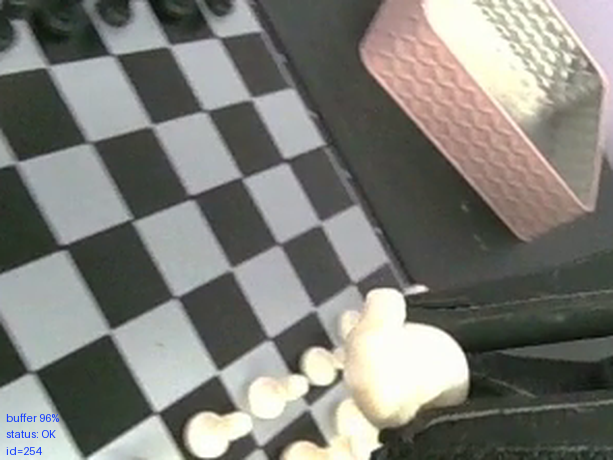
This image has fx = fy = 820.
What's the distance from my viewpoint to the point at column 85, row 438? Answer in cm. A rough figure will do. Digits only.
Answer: 25
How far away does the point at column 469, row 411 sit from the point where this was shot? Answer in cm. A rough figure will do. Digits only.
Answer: 11
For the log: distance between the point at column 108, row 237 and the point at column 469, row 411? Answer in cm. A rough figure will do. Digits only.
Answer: 20
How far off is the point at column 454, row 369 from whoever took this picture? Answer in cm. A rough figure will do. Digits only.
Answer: 12
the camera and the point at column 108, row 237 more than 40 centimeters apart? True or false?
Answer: False.
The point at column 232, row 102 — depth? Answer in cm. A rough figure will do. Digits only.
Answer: 36
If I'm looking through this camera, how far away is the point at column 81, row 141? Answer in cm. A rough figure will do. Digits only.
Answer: 30
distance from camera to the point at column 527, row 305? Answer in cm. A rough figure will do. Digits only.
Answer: 12
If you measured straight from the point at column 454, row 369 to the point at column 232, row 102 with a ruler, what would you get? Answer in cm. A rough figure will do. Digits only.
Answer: 26
